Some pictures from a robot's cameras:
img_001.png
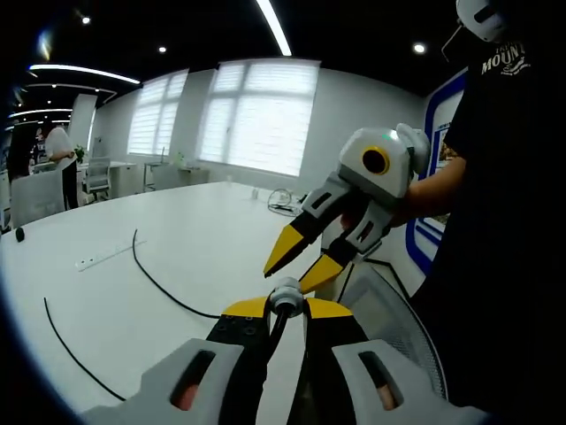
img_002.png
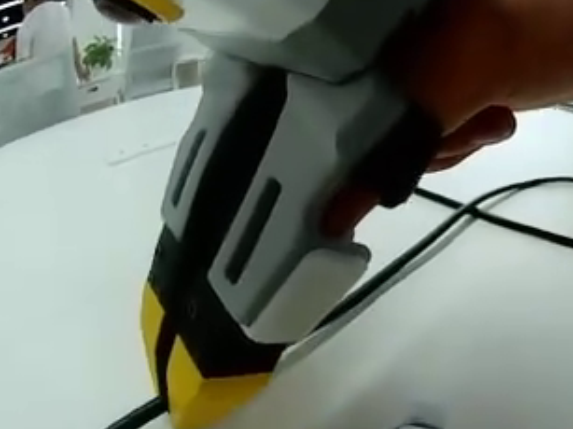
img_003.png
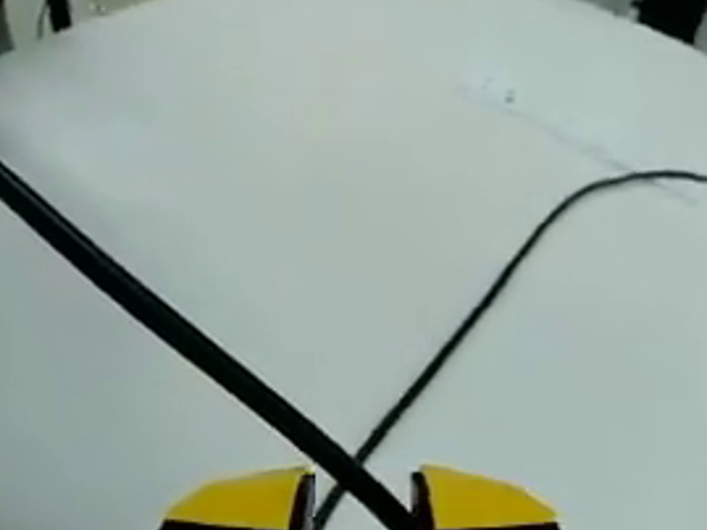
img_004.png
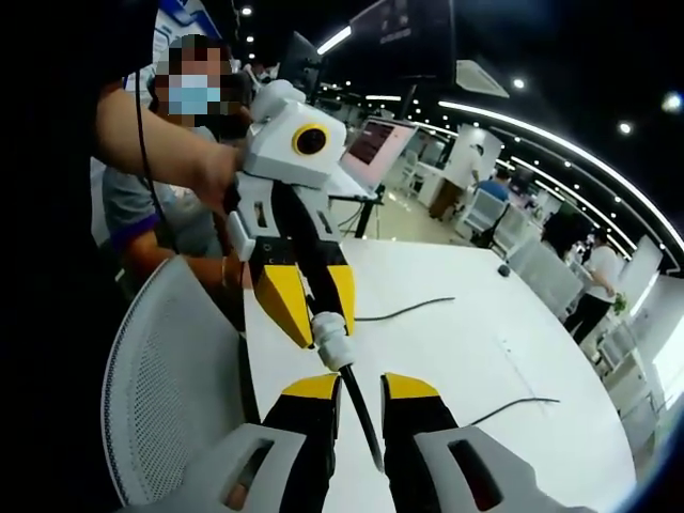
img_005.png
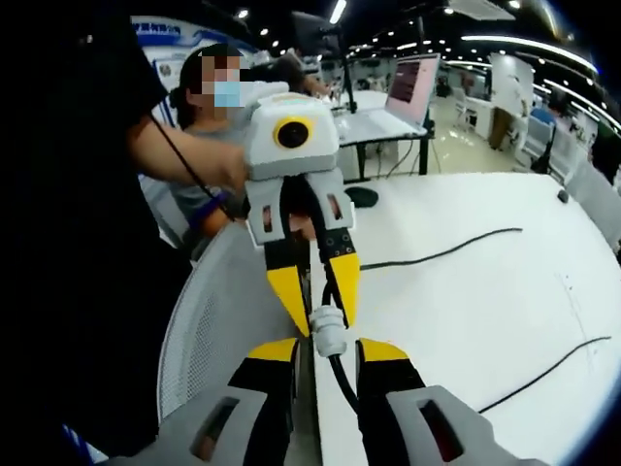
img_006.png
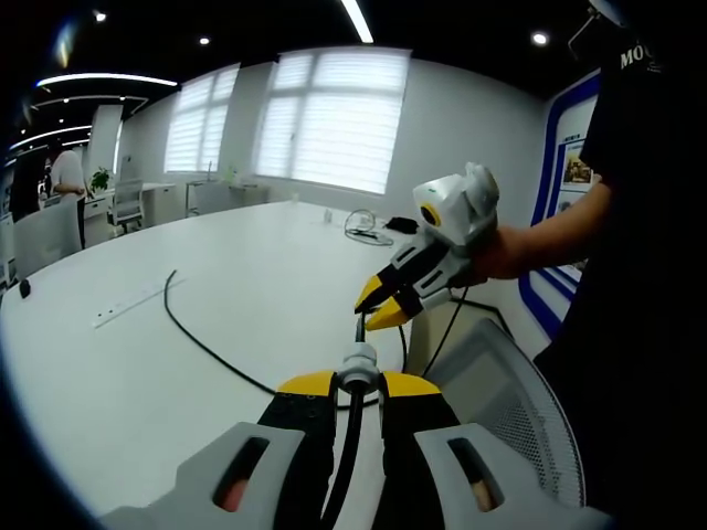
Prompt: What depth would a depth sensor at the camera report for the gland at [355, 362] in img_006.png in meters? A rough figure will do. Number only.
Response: 0.1

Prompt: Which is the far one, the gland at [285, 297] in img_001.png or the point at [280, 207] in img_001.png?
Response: point at [280, 207] in img_001.png

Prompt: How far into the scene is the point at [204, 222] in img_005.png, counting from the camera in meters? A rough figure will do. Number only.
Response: 0.5

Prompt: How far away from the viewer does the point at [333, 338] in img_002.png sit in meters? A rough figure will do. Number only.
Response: 0.2

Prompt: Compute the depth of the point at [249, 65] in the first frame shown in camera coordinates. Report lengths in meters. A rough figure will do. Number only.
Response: 2.4

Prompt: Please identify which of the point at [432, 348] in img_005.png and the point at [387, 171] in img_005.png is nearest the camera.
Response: point at [432, 348] in img_005.png

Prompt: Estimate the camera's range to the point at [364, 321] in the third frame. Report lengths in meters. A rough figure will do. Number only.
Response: 0.3

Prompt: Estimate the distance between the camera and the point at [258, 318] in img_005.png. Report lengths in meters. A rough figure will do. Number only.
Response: 0.3

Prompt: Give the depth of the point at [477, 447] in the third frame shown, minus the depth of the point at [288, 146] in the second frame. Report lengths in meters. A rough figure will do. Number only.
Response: 0.2

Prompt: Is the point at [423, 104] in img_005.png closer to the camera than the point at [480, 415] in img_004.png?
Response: No

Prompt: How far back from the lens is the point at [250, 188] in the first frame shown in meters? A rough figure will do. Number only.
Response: 2.0

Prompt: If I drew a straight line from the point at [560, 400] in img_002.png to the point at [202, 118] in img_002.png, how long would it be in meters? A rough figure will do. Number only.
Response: 0.2

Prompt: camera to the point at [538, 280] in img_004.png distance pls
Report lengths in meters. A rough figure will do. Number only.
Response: 0.9

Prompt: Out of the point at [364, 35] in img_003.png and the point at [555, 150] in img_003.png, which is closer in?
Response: point at [555, 150] in img_003.png

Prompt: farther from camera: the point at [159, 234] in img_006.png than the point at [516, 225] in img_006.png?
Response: No

